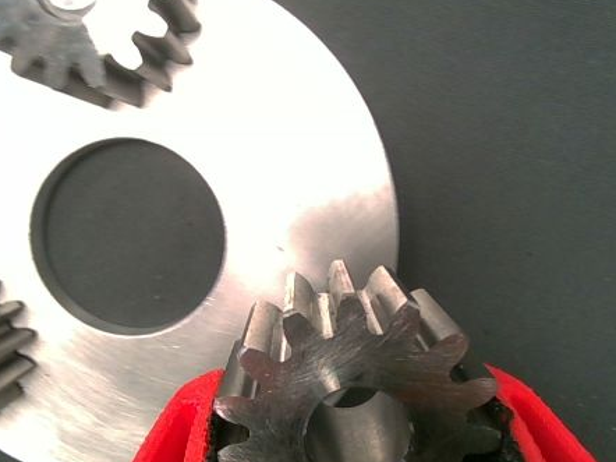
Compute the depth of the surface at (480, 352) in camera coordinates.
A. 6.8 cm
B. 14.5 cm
B.

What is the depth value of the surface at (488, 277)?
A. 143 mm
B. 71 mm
A.

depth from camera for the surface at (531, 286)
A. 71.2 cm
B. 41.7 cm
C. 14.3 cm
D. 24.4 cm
C.

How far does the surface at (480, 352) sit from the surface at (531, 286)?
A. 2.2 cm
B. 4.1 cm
A.

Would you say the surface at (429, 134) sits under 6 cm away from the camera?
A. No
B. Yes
A.

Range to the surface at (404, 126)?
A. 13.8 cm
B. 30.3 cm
A.

